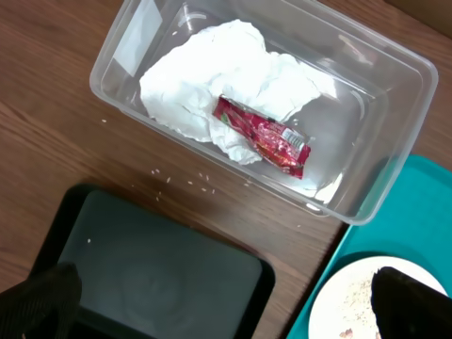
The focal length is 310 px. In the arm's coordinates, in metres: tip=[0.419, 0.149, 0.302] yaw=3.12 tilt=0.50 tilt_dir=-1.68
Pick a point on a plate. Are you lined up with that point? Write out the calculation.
Plate: pixel (336, 310)
Going straight down, the gripper lands at: (217, 206)
Offset right in the picture ≈ 0.155 m
Offset up in the picture ≈ -0.132 m
Picture right, in the arm's axes = (cos(yaw), sin(yaw)) = (cos(3.12), sin(3.12)) = (-1.000, 0.022)
Picture up, in the arm's axes = (-sin(yaw), cos(yaw)) = (-0.022, -1.000)
Move = offset right × picture right + offset up × picture up = 0.155 × (-1.000, 0.022) + (-0.132) × (-0.022, -1.000) = (-0.152, 0.135) m
New position = tip + move = (0.419, 0.149) + (-0.152, 0.135) = (0.267, 0.284) m
Distance to move = √((-0.152)² + 0.135²) = 0.203 m
Lined up (within 0.02 m)? 0.203 ≥ 0.02, so no
